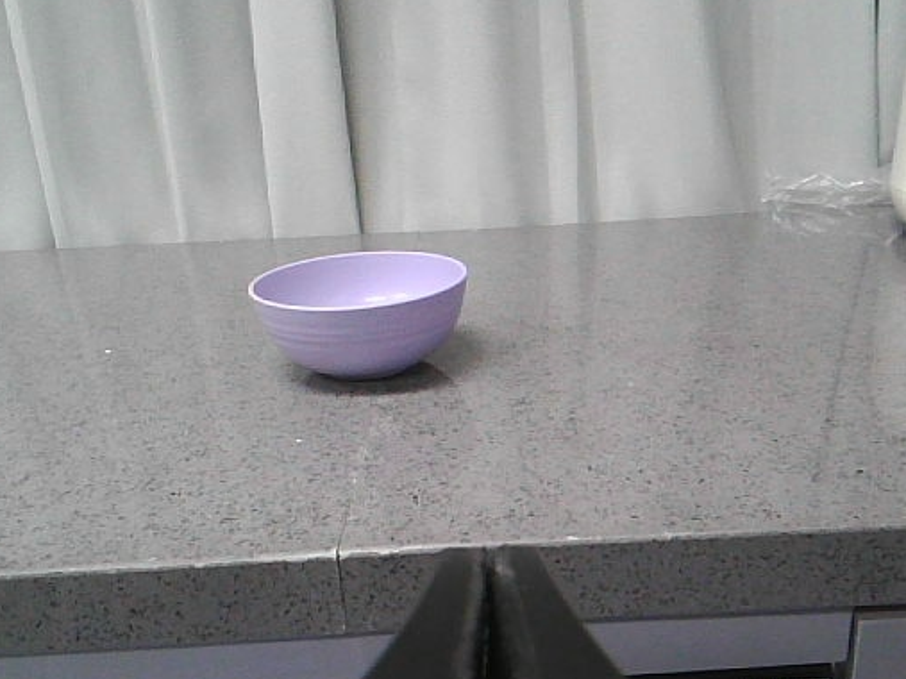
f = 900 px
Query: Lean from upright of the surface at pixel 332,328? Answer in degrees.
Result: 19
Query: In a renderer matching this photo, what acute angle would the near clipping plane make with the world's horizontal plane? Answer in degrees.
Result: 71
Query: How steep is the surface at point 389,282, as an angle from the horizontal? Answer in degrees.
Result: 72
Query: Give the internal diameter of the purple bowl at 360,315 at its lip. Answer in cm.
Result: 12.7
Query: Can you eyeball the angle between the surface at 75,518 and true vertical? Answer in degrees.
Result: 90
